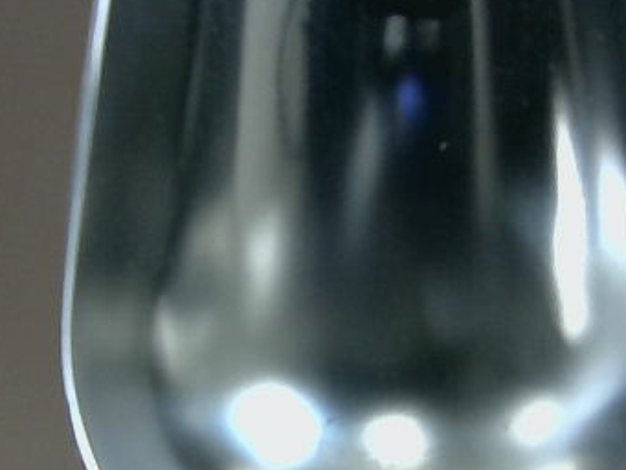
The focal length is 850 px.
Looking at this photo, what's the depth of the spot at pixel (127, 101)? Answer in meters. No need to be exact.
Approximately 0.19 meters.
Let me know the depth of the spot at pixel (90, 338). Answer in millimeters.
Approximately 177 millimeters.
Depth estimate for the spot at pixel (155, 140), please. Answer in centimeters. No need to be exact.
Approximately 19 centimeters.
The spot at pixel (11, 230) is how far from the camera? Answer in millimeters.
Approximately 264 millimeters.
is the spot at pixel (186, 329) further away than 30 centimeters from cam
No.
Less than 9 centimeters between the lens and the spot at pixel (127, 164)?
No.
